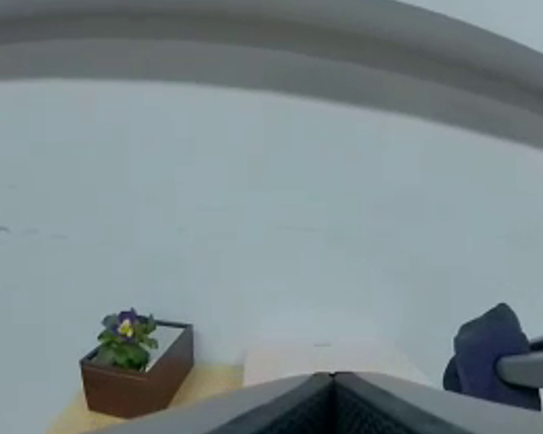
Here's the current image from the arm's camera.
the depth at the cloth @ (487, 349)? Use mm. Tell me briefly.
In this image, the depth of the cloth @ (487, 349) is roughly 260 millimeters.

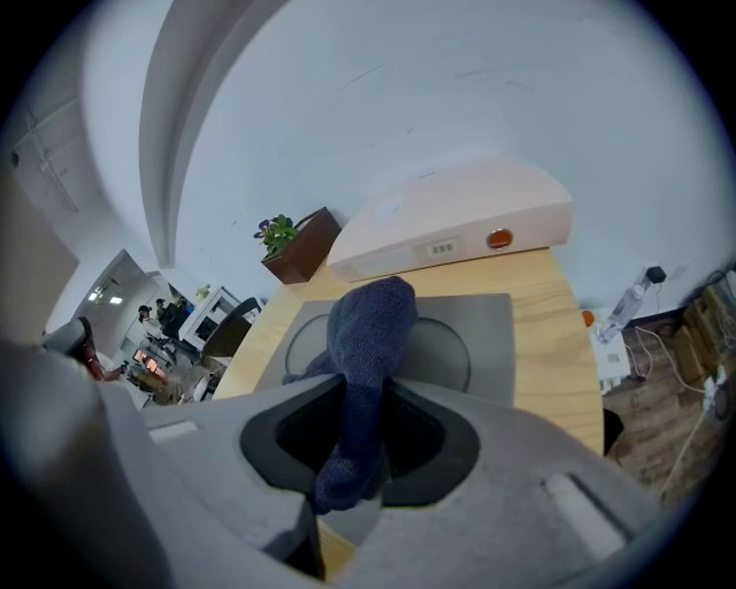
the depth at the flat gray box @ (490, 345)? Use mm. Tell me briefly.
In this image, the depth of the flat gray box @ (490, 345) is roughly 90 millimeters.

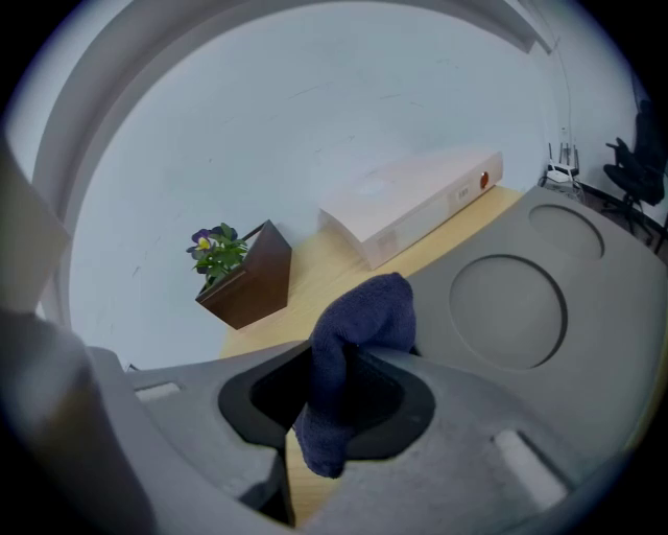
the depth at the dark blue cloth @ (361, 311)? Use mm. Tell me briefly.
In this image, the depth of the dark blue cloth @ (361, 311) is roughly 96 millimeters.

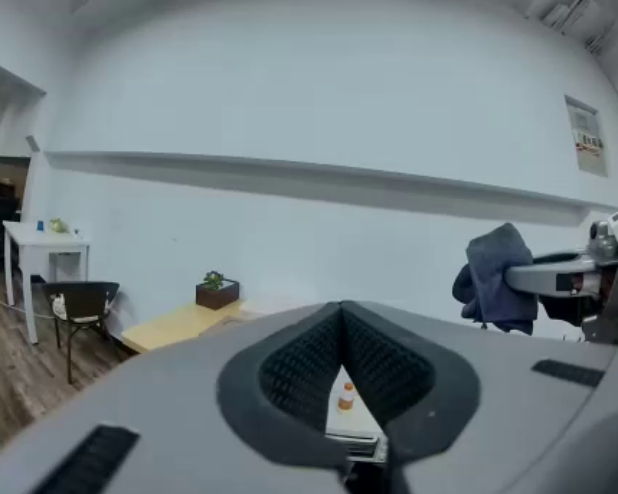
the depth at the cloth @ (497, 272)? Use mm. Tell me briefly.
In this image, the depth of the cloth @ (497, 272) is roughly 211 millimeters.

